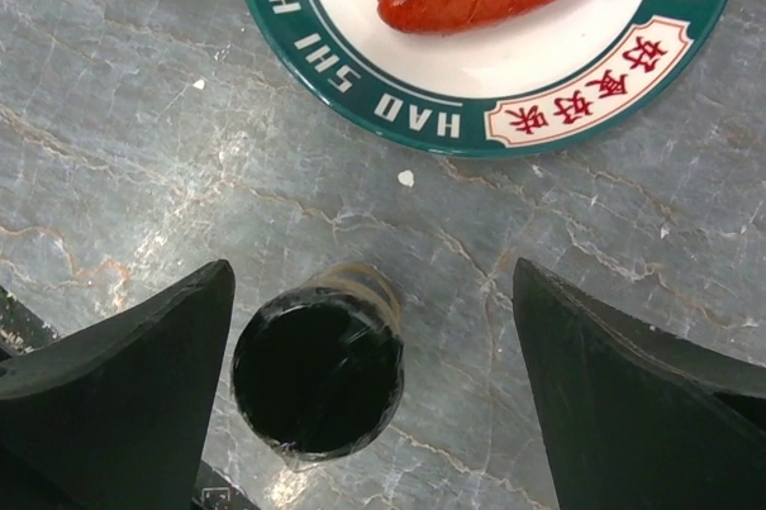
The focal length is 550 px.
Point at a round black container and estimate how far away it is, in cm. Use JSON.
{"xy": [318, 351], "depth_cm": 12.7}
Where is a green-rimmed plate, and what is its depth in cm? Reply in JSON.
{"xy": [508, 89], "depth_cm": 22.1}
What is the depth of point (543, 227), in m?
0.231
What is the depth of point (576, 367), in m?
0.101
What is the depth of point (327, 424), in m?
0.126
